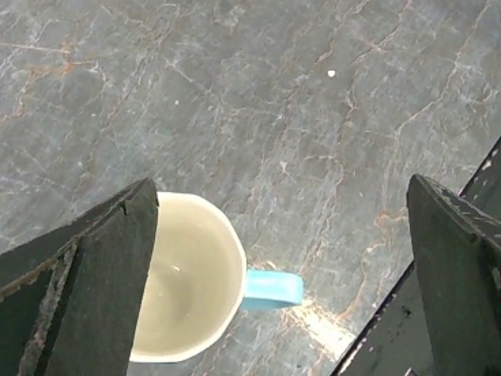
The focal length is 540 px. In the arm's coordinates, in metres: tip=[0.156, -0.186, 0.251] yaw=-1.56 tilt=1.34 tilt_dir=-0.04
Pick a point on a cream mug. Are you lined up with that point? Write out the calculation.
Cream mug: pixel (200, 281)
Where the gripper would land if lowered straight down: (219, 281)
Gap right in the picture: about -0.007 m
Gap up in the picture: about 0.007 m
Picture right, in the arm's axes = (cos(yaw), sin(yaw)) = (cos(-1.56), sin(-1.56)) = (0.011, -1.000)
Picture up, in the arm's axes = (-sin(yaw), cos(yaw)) = (1.000, 0.011)
Move = gap right * picture right + gap up * picture up = -0.007 * (0.011, -1.000) + 0.007 * (1.000, 0.011) = (0.007, 0.007) m
New position = tip + move = (0.156, -0.186) + (0.007, 0.007) = (0.163, -0.179) m
Distance to move = sqrt(0.007^2 + 0.007^2) = 0.010 m
Lined up (within 0.02 m)? 0.010 < 0.02, so yes
